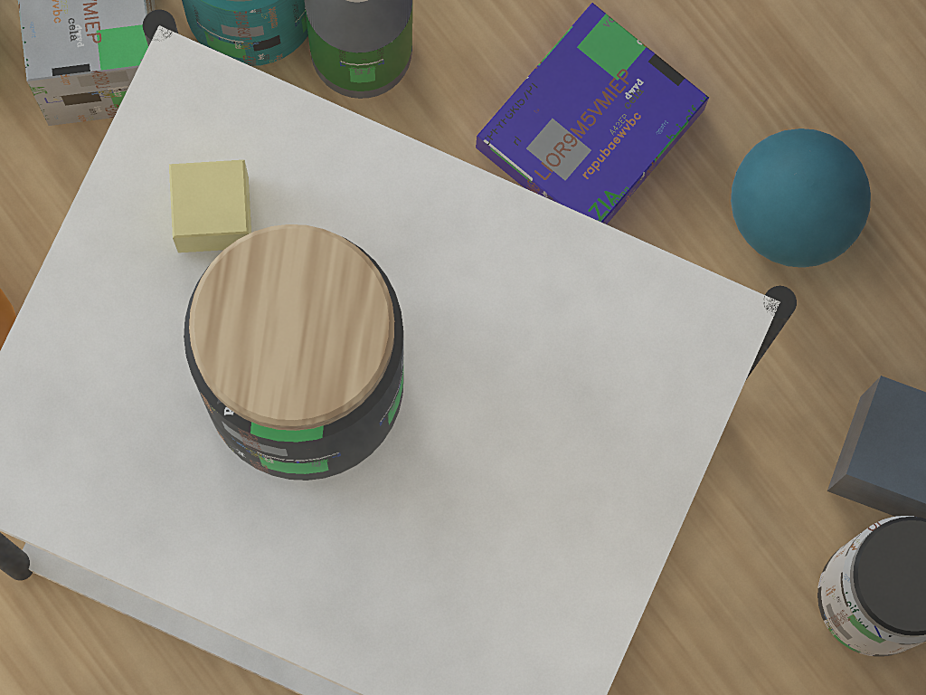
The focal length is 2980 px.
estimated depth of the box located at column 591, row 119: 5 ft
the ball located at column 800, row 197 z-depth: 5 ft
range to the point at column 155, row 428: 4 ft
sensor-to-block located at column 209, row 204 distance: 4 ft
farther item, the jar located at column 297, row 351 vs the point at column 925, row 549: the point at column 925, row 549
